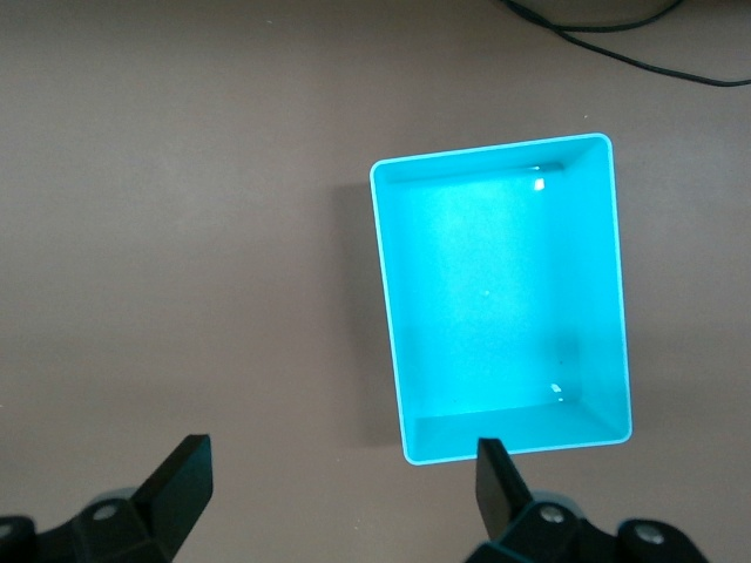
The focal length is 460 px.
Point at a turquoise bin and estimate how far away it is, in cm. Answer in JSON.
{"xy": [499, 235], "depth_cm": 55.2}
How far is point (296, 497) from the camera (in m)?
0.597
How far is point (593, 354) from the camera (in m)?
0.522
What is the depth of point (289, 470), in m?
0.593
